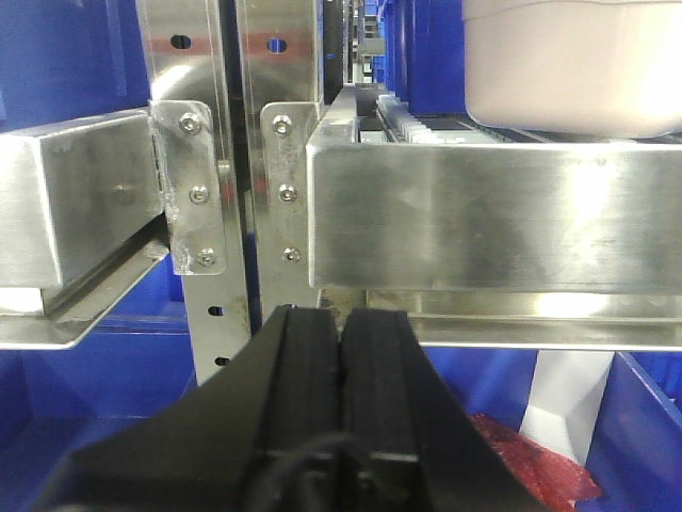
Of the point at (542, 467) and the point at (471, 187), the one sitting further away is the point at (542, 467).
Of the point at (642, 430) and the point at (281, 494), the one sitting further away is the point at (642, 430).
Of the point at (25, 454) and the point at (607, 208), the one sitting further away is the point at (25, 454).
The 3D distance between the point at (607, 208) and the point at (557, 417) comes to 78.4 centimeters.
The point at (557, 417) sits 88.8 centimeters from the camera.
